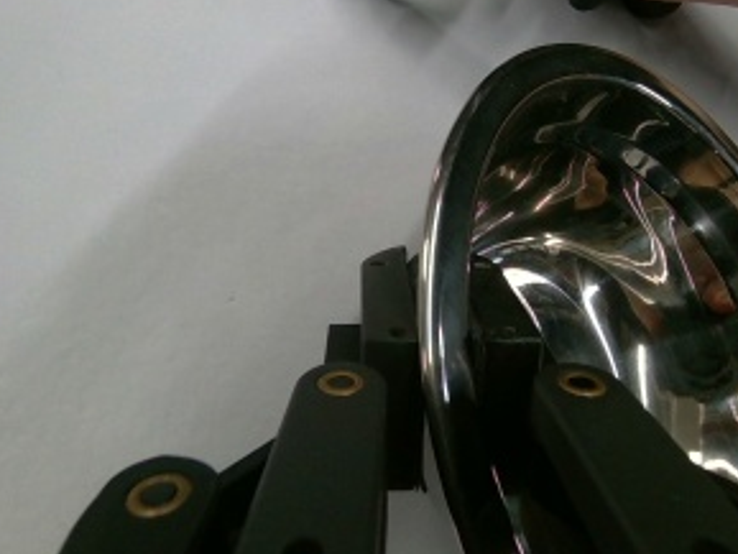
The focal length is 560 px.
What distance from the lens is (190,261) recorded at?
0.13m

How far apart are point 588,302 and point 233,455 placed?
0.363ft

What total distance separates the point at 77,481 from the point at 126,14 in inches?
4.36

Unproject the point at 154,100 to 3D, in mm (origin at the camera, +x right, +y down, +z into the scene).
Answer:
(-53, -44, 137)

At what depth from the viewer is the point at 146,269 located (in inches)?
4.96

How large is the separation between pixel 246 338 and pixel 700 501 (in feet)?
0.33

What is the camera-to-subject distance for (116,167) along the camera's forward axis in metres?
0.13

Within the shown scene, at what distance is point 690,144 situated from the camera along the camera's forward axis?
0.16m

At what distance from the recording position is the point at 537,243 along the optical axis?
0.542 feet

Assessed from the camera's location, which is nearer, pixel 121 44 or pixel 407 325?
pixel 407 325

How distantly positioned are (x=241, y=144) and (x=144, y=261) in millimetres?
40

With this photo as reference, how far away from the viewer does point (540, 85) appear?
119mm

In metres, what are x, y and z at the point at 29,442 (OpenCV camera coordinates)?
(-0.066, 0.032, 0.109)

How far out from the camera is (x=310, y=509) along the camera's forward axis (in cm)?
5.4

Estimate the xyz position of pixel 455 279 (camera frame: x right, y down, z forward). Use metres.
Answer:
(0.013, 0.000, 0.084)

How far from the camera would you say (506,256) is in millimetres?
162

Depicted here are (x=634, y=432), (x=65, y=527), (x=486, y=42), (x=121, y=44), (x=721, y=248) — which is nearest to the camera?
(x=634, y=432)

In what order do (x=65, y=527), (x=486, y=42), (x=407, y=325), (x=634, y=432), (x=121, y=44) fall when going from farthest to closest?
(x=486, y=42) > (x=121, y=44) > (x=65, y=527) > (x=407, y=325) > (x=634, y=432)

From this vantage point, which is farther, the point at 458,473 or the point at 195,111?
the point at 195,111

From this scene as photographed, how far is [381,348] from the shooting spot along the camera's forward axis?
8.0 centimetres

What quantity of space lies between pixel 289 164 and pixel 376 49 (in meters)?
0.05

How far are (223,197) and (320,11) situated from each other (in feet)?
0.23

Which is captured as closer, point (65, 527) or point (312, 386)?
point (312, 386)
